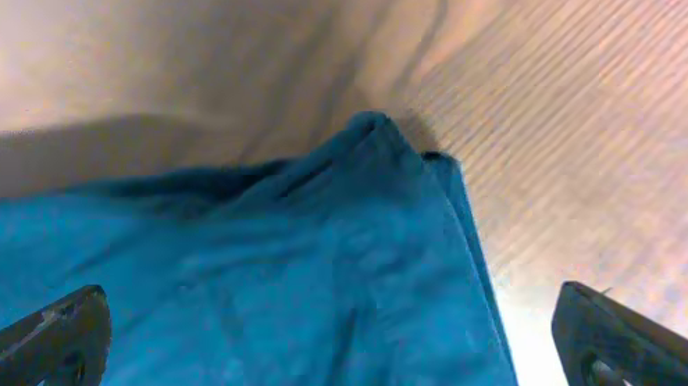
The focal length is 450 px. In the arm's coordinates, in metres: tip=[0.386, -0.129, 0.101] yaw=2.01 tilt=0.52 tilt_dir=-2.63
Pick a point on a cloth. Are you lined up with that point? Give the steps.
Cloth: pixel (303, 271)
Where the gripper would land: (339, 257)
Offset right in the picture ≈ -0.015 m
Offset up in the picture ≈ -0.007 m
Picture right, in the arm's axes = (cos(yaw), sin(yaw)) = (cos(2.01), sin(2.01)) = (-0.425, 0.905)
Picture up, in the arm's axes = (-sin(yaw), cos(yaw)) = (-0.905, -0.425)
Move = offset right × picture right + offset up × picture up = -0.015 × (-0.425, 0.905) + (-0.007) × (-0.905, -0.425) = (0.013, -0.011) m
New position = tip + move = (0.386, -0.129) + (0.013, -0.011) = (0.399, -0.140) m
Distance to move = √(0.013² + (-0.011)²) = 0.017 m
Lined up (within 0.02 m)? 0.017 < 0.02, so yes
